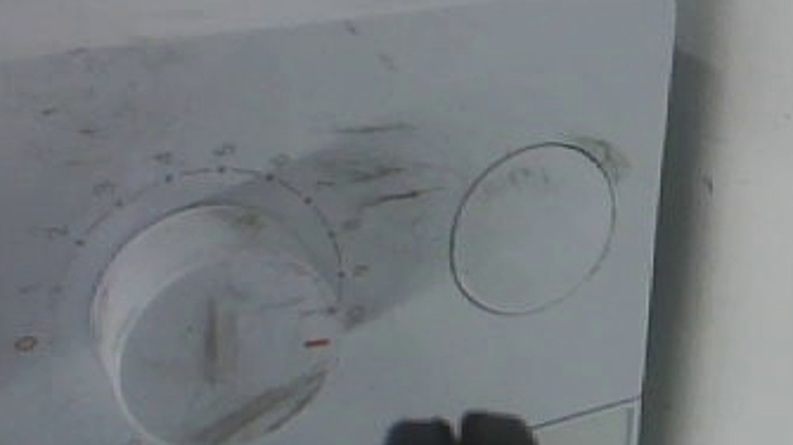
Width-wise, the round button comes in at 4 cm.
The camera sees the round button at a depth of 23 cm.
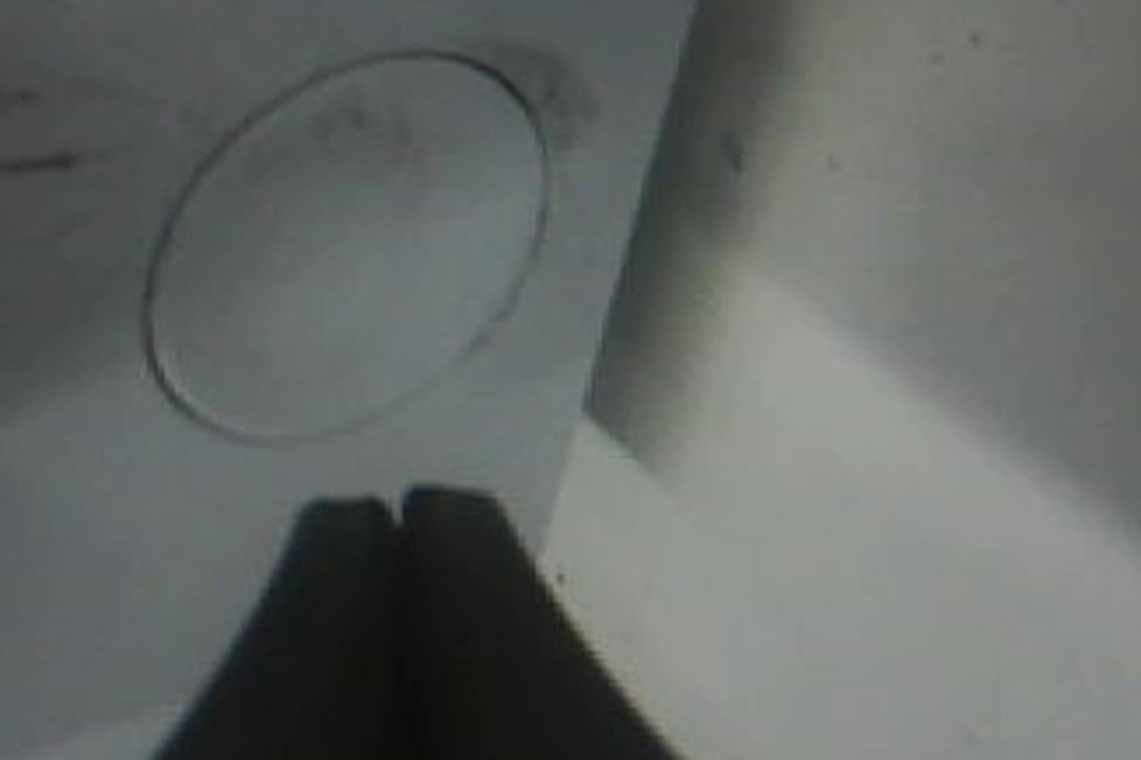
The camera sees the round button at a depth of 14 cm.
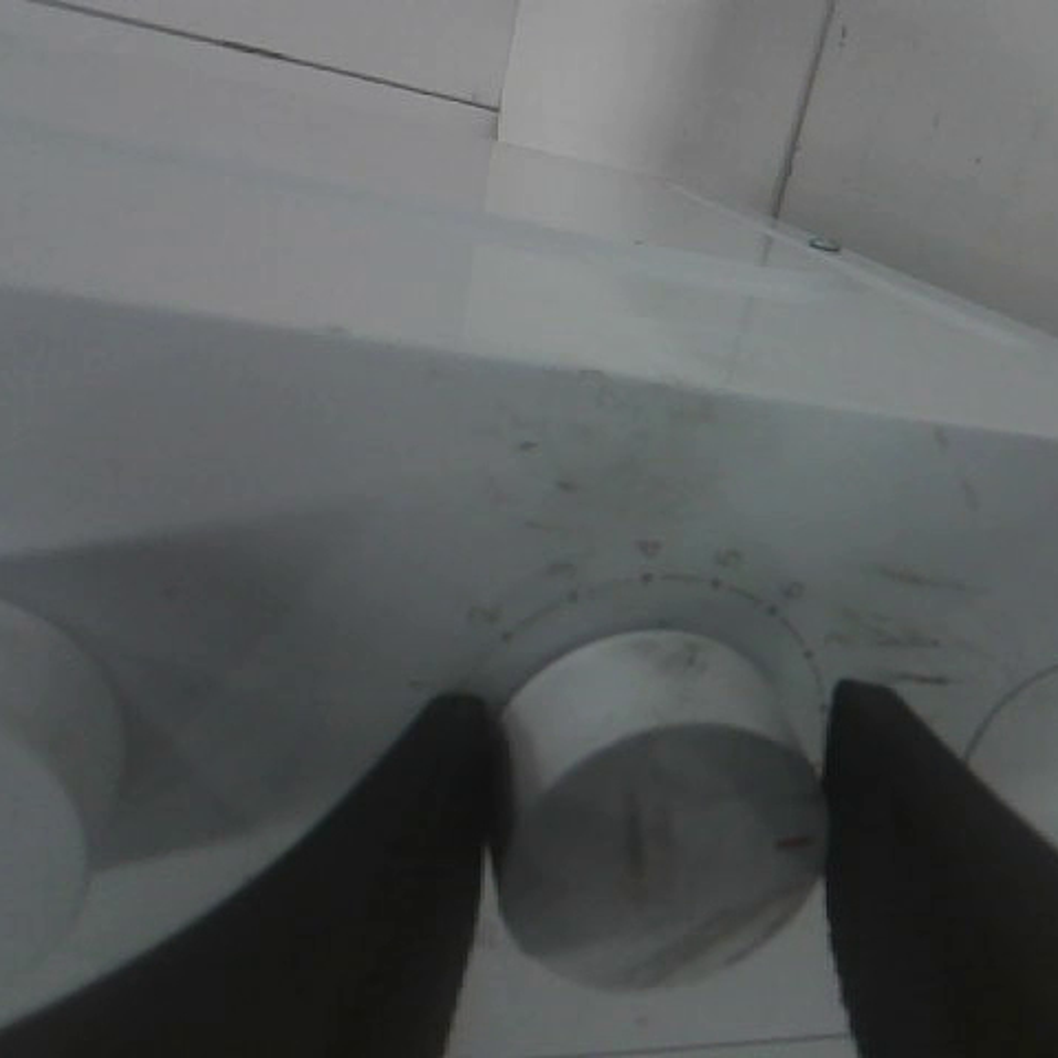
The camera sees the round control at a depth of 10 cm.
